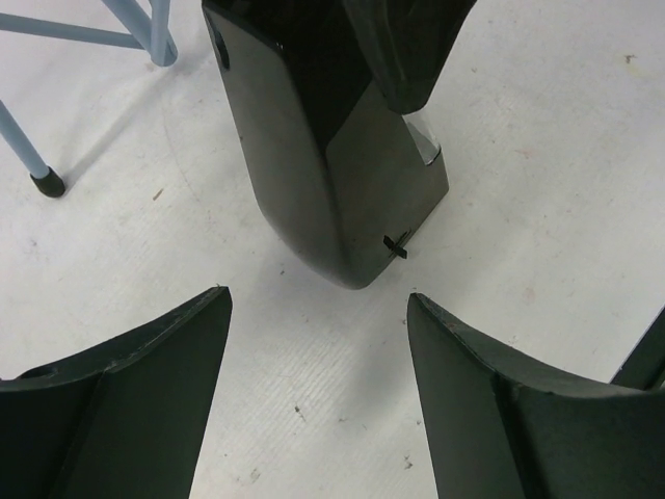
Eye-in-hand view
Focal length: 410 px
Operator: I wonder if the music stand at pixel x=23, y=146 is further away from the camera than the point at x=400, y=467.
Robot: yes
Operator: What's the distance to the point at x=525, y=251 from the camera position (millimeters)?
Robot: Roughly 275 millimetres from the viewpoint.
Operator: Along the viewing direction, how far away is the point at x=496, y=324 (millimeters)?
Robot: That's 269 millimetres.
